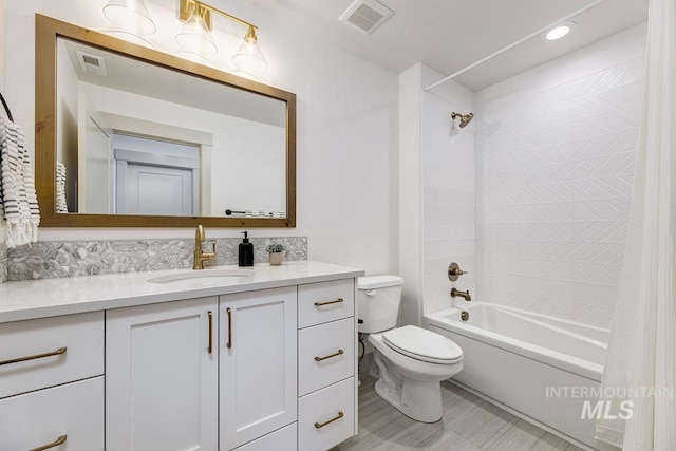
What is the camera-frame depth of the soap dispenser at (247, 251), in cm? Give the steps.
Edges: (246, 231), (246, 267)
Real size parallel to the image plane: about 19.2 cm
Size in the image = 267 - 231 = 36 px
Focal length: about 290 px
Depth = focal length * real size / size in the image = 290 * 19.2 / 36 = 154.7 cm
